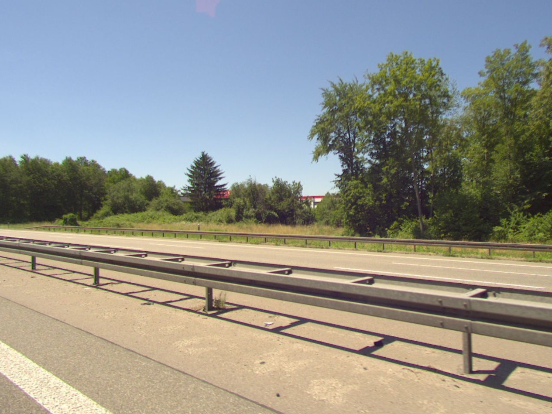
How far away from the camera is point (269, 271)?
1264cm

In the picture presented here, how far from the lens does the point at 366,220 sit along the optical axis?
4639 cm

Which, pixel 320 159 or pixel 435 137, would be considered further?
pixel 320 159

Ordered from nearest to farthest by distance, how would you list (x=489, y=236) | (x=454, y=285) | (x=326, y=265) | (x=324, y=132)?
(x=454, y=285)
(x=326, y=265)
(x=489, y=236)
(x=324, y=132)

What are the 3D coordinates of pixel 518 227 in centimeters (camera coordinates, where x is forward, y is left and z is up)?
(3620, -2086, -174)

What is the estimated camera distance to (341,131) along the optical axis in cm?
4930

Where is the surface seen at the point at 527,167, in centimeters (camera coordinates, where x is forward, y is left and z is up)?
(3793, -2266, 346)

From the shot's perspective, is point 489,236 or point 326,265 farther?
point 489,236

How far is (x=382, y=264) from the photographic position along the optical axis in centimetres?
1643

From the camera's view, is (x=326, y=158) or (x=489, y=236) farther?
(x=326, y=158)

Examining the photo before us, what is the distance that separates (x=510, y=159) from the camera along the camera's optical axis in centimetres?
3846

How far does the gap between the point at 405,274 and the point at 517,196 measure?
32.2m

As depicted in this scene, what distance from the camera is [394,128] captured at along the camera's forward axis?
4796 centimetres

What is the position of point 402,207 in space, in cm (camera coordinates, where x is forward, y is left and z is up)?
(4504, -1336, -10)

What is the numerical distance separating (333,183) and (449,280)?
1529 inches

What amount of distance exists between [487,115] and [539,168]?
24.1ft

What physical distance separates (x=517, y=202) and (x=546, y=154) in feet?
26.4

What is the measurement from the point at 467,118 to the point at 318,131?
51.7 ft

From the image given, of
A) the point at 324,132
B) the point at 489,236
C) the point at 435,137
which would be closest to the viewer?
the point at 489,236

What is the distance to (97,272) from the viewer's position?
38.6 feet

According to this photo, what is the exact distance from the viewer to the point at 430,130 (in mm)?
41386

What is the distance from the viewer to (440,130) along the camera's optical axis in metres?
46.1

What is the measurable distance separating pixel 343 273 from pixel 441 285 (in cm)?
303
